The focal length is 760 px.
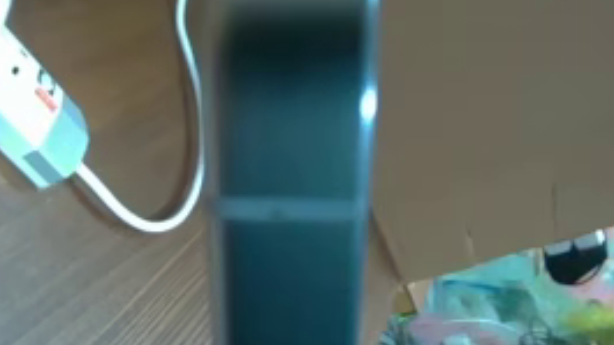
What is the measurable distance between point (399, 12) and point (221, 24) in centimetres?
85.4

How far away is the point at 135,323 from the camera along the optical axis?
1.751 ft

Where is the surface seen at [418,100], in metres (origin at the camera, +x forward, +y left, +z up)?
(0.913, -0.134, 0.086)

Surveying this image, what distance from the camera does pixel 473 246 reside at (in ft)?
3.224

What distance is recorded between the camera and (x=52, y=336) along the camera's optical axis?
46.2 centimetres

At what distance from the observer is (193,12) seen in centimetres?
73.6

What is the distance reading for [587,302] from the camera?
7.696 feet

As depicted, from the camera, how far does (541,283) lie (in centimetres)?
235.1

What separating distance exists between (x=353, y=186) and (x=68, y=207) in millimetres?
487

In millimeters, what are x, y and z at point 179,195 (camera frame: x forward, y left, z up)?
(628, 107, -20)

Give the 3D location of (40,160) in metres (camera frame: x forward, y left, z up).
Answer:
(0.471, 0.168, 0.007)

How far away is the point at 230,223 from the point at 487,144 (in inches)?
35.10

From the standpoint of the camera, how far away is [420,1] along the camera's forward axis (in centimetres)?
86.4

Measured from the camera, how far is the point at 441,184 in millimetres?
954

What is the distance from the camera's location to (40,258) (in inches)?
18.65

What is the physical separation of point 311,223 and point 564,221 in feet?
3.077

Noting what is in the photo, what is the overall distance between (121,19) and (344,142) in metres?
0.611
